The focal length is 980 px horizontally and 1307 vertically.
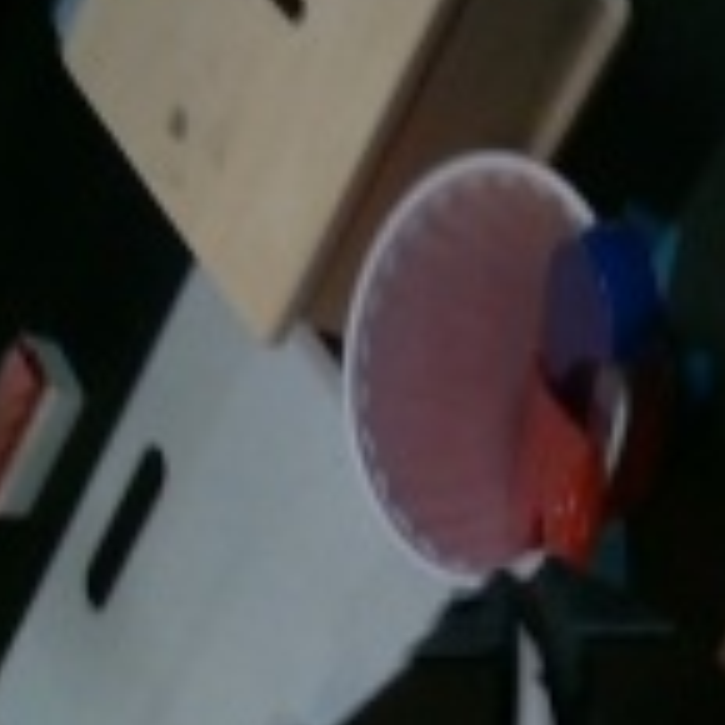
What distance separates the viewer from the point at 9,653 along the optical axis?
1.875ft

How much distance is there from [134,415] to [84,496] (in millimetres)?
50

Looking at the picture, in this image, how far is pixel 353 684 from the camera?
431 mm

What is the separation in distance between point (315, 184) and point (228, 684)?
0.743ft

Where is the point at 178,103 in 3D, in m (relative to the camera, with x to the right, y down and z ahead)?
(-0.063, -0.067, 0.360)

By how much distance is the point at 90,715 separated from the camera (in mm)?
532

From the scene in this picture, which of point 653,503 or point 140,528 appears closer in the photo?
point 653,503

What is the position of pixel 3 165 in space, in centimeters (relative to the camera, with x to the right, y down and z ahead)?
(-19.8, -8.0, 58.1)

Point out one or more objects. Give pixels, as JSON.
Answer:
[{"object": "cup", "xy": [478, 359]}]

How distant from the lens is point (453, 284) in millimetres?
324

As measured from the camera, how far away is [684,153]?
0.356 m

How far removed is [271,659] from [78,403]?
16.0 centimetres

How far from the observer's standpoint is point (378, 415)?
0.322 metres

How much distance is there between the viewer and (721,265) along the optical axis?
0.345 m

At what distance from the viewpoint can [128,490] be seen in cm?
52.1

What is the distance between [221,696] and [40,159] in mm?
243
